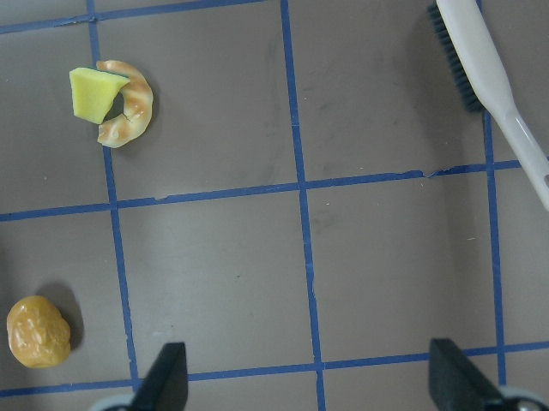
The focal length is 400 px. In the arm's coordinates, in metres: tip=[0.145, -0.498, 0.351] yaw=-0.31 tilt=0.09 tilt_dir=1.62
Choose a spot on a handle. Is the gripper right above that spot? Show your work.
Handle: pixel (523, 143)
Where the gripper would land: (296, 248)
Offset right in the picture ≈ 0.254 m
Offset up in the picture ≈ 0.121 m
Picture right, in the arm's axes = (cos(yaw), sin(yaw)) = (cos(-0.31), sin(-0.31)) = (0.952, -0.305)
Picture up, in the arm's axes = (-sin(yaw), cos(yaw)) = (0.305, 0.952)
Move = offset right * picture right + offset up * picture up = 0.254 * (0.952, -0.305) + 0.121 * (0.305, 0.952) = (0.279, 0.038) m
New position = tip + move = (0.145, -0.498) + (0.279, 0.038) = (0.424, -0.460) m
Length of the move = sqrt(0.279^2 + 0.038^2) = 0.282 m
Lined up (within 0.02 m)? 0.282 >= 0.02, so no
